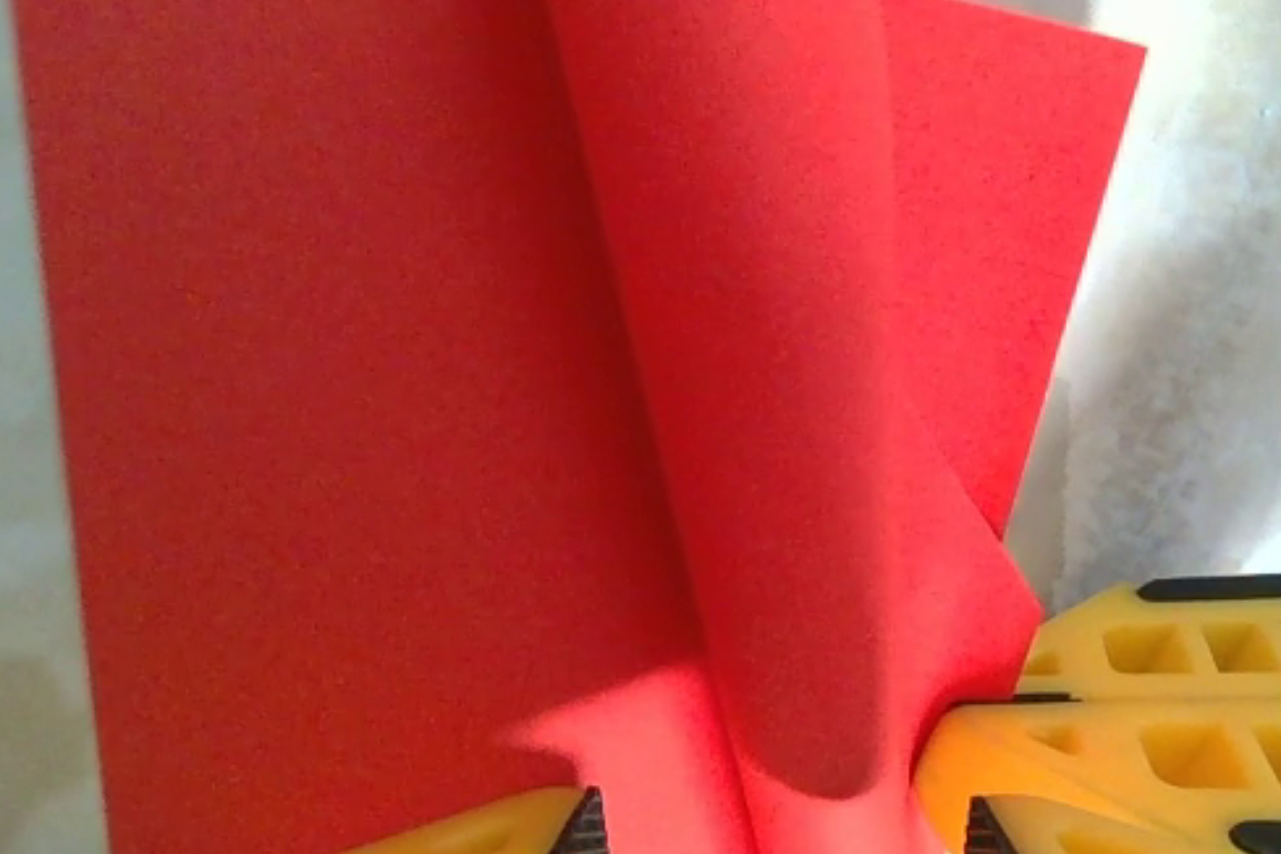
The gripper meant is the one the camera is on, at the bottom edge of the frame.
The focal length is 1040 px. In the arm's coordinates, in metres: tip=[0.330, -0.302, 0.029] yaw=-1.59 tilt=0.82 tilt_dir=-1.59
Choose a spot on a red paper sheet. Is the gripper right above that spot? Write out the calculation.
Red paper sheet: pixel (436, 540)
Spot straight below the gripper: (742, 810)
Error right in the picture: about -0.021 m
Error up in the picture: about 0.036 m
Picture right, in the arm's axes = (cos(yaw), sin(yaw)) = (cos(-1.59), sin(-1.59)) = (-0.019, -1.000)
Picture up, in the arm's axes = (-sin(yaw), cos(yaw)) = (1.000, -0.019)
Move = error right * picture right + error up * picture up = -0.021 * (-0.019, -1.000) + 0.036 * (1.000, -0.019) = (0.036, 0.020) m
New position = tip + move = (0.330, -0.302) + (0.036, 0.020) = (0.366, -0.282) m
Length of the move = sqrt(0.036^2 + 0.020^2) = 0.041 m
Lined up (within 0.02 m)? 0.041 >= 0.02, so no
